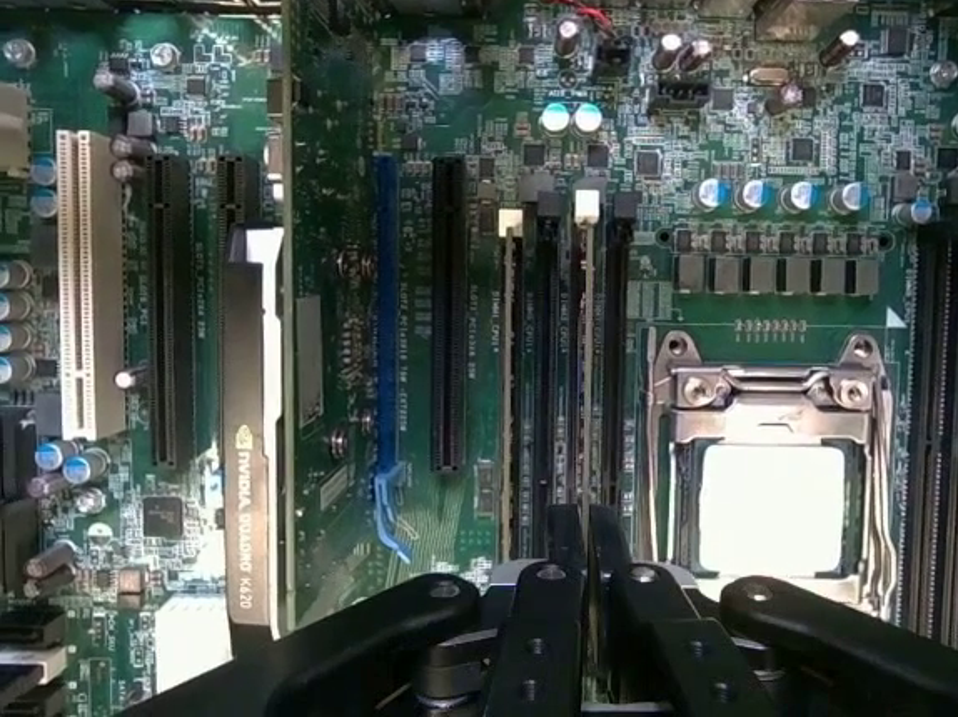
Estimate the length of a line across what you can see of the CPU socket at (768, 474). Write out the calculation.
Physical size ≈ 6.6 cm
Opposite edges: (669, 474), (889, 476)
Apparent size = √((889 − 669)² + (476 − 474)²) = 220 px
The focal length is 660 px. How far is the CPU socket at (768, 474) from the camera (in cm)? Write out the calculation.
Distance = focal length × physical size / apparent size = 660 × 6.6 / 220 = 19.8 cm
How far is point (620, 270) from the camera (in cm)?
19.1
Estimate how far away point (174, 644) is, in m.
0.188
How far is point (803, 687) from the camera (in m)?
0.092
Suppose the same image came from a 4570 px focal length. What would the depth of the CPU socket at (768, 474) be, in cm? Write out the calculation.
Distance = focal length × physical size / apparent size = 4570 × 6.6 / 220 = 137.1 cm
